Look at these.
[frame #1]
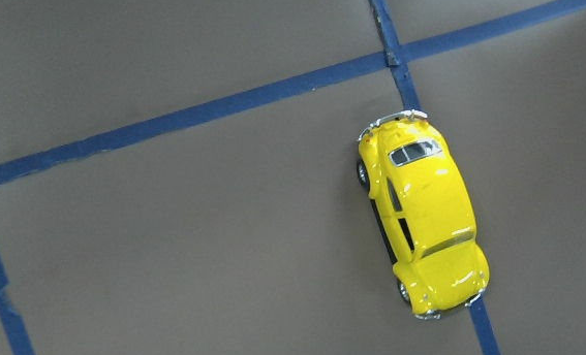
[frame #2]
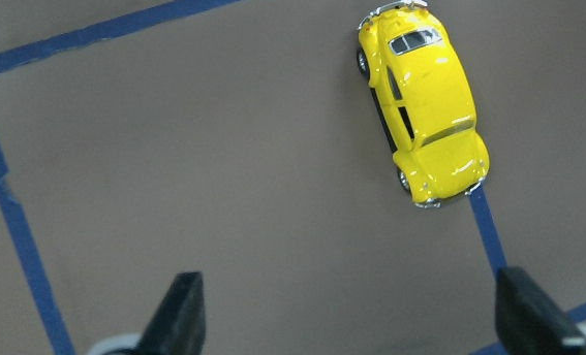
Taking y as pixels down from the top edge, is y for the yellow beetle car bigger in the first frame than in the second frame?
yes
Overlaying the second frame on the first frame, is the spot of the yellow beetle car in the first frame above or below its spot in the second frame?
below
